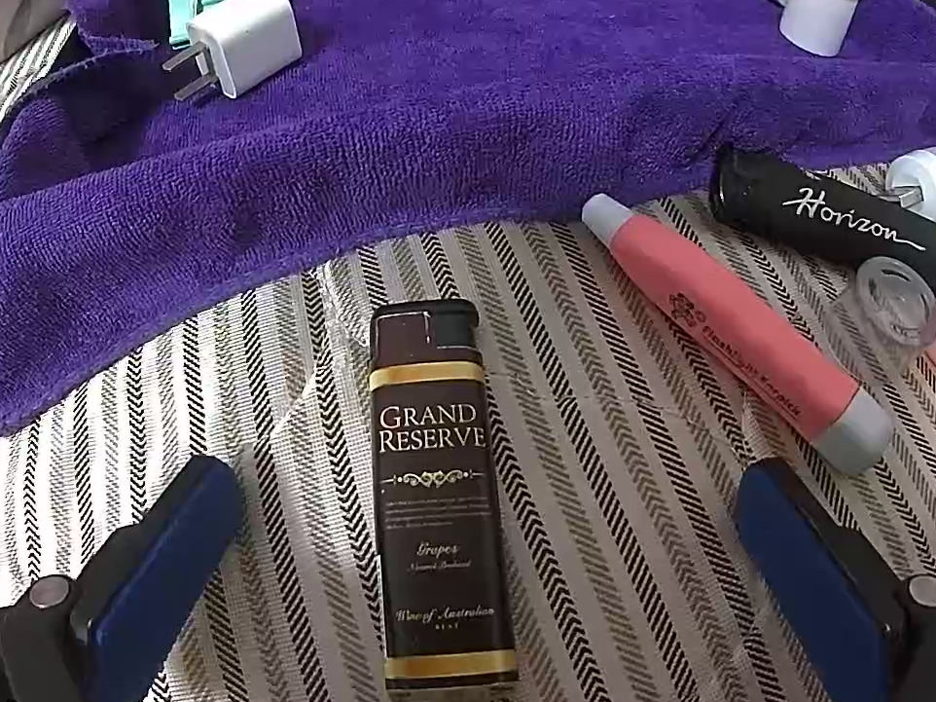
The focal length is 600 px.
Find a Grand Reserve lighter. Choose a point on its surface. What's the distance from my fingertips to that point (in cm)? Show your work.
Where the fingertips would meet: at (486, 450), depth ≈ 13.1 cm
Grand Reserve lighter: at (443, 499), depth ≈ 10.1 cm
Forward = object depth - fingertip depth = 10.1 - 13.1 = -3.0 cm
Right of the fingertips ≈ -0.8 cm
Down from the fingertips ≈ 0.1 cm
Straight-line distance = √(forward² + right² + down²) = √((-3.0)² + (-0.8)² + 0.1²) = 3.1 cm
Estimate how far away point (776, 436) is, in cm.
11.6
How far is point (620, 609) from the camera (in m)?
0.10
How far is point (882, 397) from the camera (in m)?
0.12
